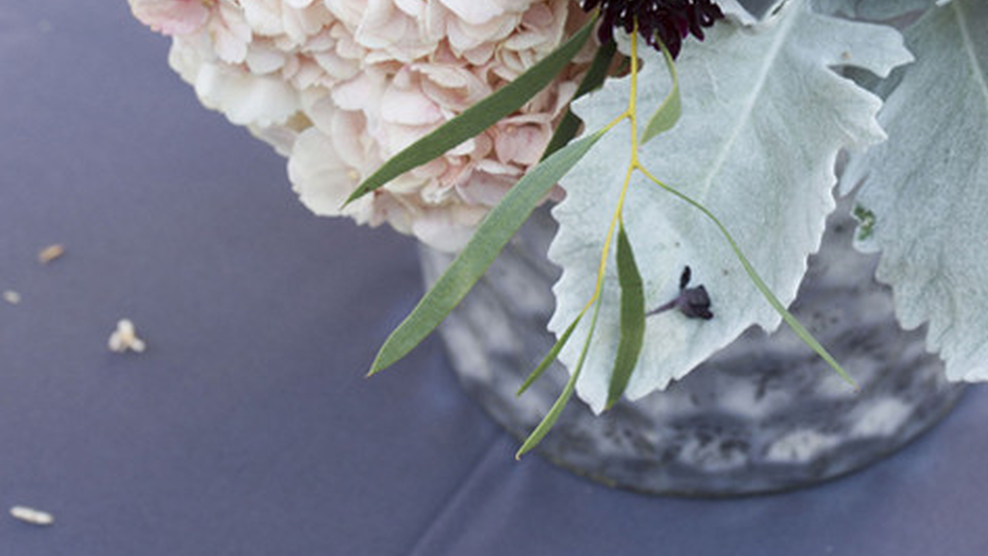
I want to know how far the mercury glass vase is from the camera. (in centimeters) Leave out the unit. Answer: 81.5
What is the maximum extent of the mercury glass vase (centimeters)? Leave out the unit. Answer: 13.1
